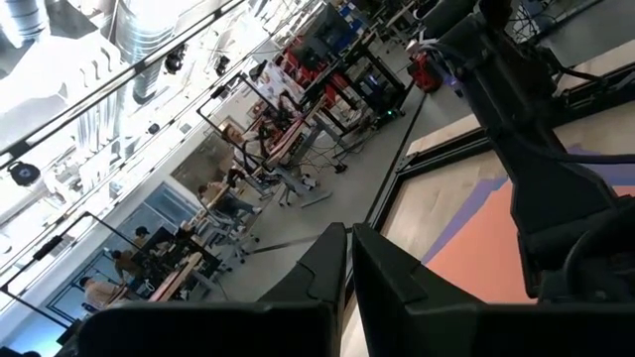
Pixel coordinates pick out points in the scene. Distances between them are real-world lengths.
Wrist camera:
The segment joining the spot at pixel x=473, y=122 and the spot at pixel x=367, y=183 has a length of 261 cm.
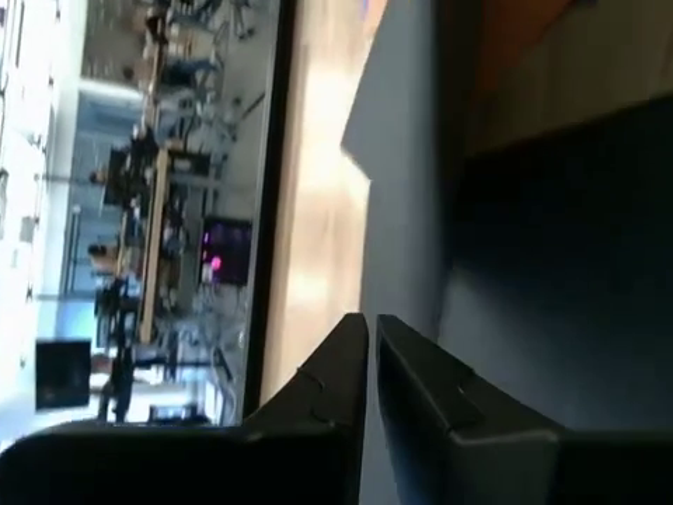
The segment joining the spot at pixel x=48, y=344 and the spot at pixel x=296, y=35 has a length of 332 cm.
